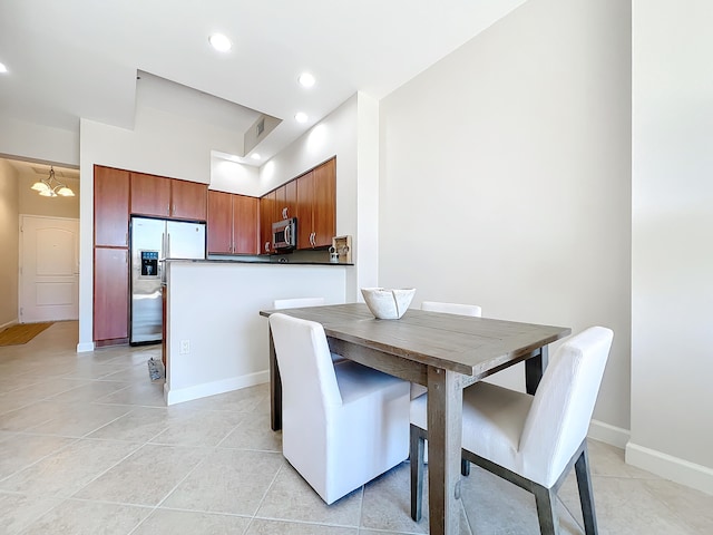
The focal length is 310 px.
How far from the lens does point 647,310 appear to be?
1.54 meters

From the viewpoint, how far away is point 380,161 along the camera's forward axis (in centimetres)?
336

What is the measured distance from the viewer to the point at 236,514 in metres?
1.28

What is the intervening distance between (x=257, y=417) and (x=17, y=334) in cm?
538

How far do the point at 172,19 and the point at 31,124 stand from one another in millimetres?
3208

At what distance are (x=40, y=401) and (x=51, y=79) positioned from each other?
303cm

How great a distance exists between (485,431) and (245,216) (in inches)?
204

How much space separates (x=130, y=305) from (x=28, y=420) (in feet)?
7.59

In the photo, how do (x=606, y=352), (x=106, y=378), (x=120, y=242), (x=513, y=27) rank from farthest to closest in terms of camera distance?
(x=120, y=242) > (x=106, y=378) > (x=513, y=27) > (x=606, y=352)

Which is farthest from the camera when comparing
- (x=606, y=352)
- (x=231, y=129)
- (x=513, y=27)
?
(x=231, y=129)

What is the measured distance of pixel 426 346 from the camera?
104 centimetres

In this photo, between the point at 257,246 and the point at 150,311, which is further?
the point at 257,246

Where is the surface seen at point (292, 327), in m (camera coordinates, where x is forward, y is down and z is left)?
(1.29, 0.25, 0.27)

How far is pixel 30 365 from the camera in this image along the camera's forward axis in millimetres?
3232

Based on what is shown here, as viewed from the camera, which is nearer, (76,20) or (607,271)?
(607,271)

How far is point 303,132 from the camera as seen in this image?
4.14 metres

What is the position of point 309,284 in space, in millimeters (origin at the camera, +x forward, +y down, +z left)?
(3070, 173, 474)

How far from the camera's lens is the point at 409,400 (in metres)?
1.54

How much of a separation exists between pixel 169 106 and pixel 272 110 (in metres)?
1.78

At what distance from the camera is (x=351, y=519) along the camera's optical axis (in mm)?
1244

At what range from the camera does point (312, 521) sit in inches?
48.7

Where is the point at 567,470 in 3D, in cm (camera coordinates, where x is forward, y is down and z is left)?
(99, 66, -68)

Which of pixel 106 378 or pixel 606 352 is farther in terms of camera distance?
pixel 106 378
